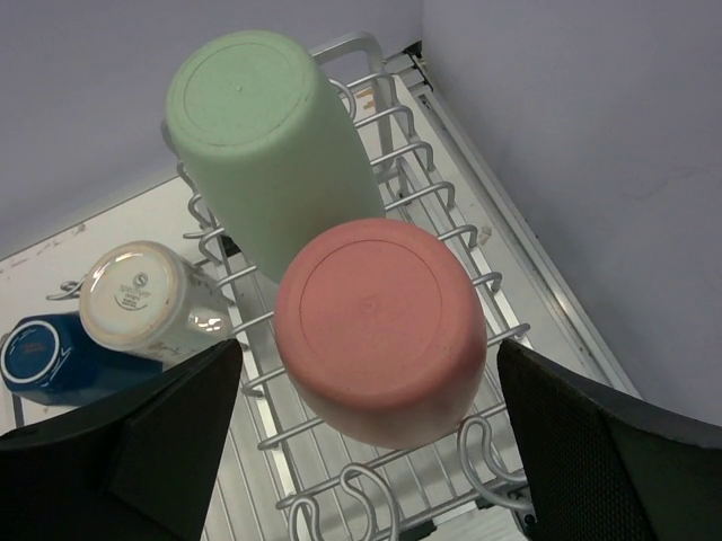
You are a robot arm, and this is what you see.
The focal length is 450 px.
**Question:** how far r the fingers from the white speckled mug
A. 120 mm B. 247 mm C. 58 mm
**Answer:** B

**Question:** distance camera the salmon-pink cup seen at x=377, y=327
A. 229 mm B. 114 mm C. 57 mm D. 29 mm
**Answer:** B

**Question:** fingertips to the green cup seen at x=266, y=141 under 30 mm?
A. Yes B. No
**Answer:** B

**Question:** What's the horizontal offset of the salmon-pink cup seen at x=377, y=327 from the tool tip in this view in mm?
**Answer:** Right: 3 mm

